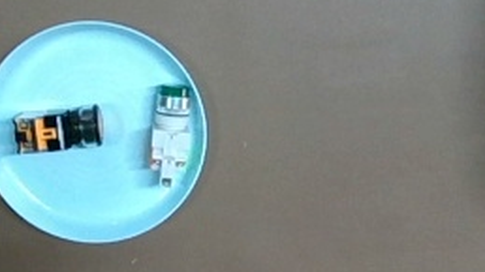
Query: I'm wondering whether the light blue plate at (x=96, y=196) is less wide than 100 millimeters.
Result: No.
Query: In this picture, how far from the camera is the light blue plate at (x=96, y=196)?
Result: Approximately 618 millimeters.
